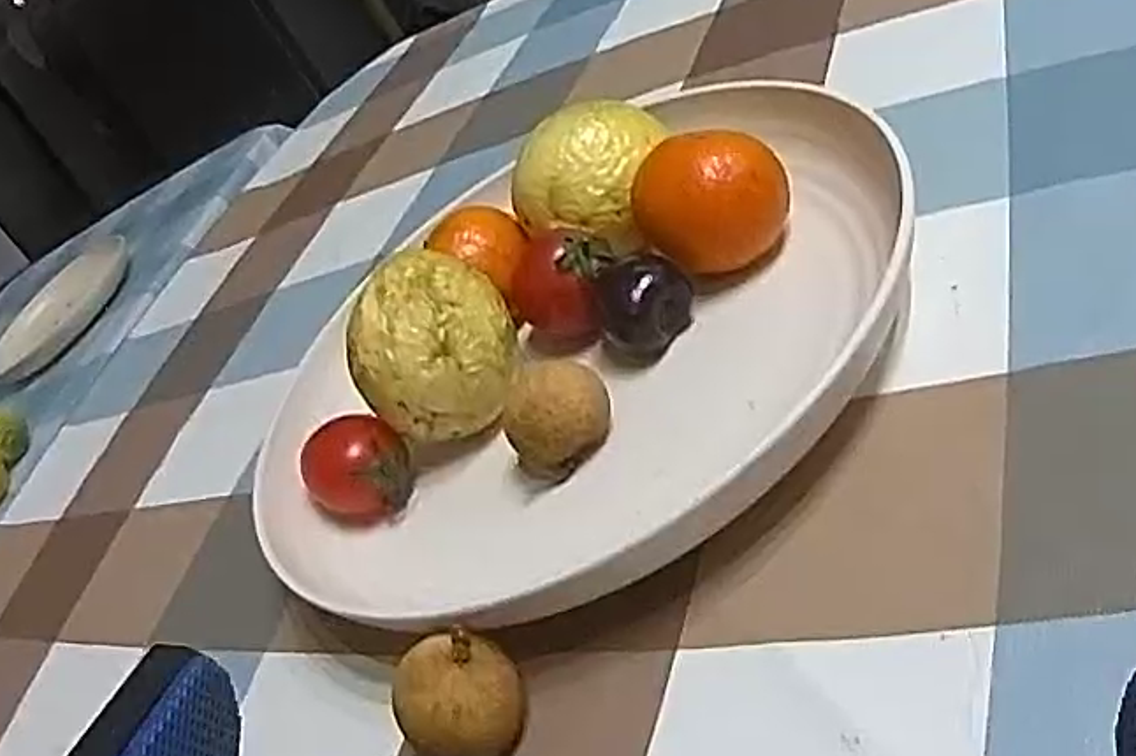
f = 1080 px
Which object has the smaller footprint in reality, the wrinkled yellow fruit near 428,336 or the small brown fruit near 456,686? the small brown fruit
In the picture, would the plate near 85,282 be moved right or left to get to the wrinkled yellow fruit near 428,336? right
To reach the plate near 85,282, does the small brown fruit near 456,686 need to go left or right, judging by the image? left
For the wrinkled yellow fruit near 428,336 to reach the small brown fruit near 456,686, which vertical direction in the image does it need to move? down
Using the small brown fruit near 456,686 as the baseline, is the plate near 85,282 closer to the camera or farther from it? farther
